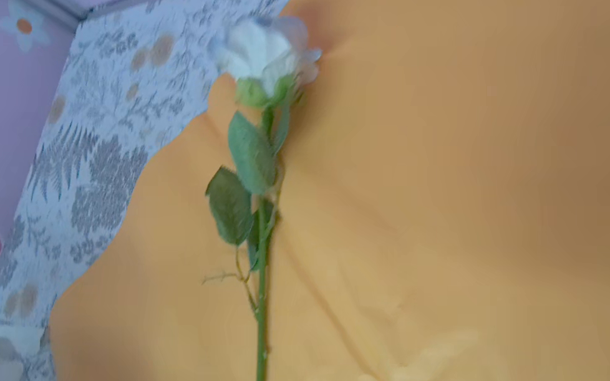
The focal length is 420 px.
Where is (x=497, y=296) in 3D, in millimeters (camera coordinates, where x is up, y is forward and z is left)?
(-51, 203, -99)

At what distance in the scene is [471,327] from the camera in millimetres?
206

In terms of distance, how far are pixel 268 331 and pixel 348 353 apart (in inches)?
2.60

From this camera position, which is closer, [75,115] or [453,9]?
[453,9]

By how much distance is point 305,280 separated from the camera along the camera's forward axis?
11.02 inches

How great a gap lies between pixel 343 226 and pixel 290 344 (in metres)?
0.081

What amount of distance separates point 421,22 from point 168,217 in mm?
257

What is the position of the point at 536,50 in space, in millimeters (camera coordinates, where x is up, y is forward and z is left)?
(74, 232, -132)

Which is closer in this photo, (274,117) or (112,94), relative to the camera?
(274,117)

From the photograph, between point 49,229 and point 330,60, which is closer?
point 330,60

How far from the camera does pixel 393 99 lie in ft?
0.926

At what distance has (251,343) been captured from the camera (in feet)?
0.961

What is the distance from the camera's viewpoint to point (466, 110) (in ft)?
0.809

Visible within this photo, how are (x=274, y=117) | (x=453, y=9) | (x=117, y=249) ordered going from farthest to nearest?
1. (x=117, y=249)
2. (x=274, y=117)
3. (x=453, y=9)

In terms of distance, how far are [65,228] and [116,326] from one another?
0.168 metres

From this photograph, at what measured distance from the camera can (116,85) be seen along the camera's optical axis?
53.0 cm

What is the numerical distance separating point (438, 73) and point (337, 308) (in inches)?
6.03

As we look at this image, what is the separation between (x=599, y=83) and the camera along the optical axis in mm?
206

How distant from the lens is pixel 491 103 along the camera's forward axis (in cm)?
23.9

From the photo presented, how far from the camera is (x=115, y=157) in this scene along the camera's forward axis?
48.2cm

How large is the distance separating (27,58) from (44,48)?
2.9 cm

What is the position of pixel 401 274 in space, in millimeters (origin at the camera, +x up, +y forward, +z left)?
(-47, 239, -58)

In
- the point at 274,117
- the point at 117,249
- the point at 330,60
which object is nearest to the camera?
the point at 274,117
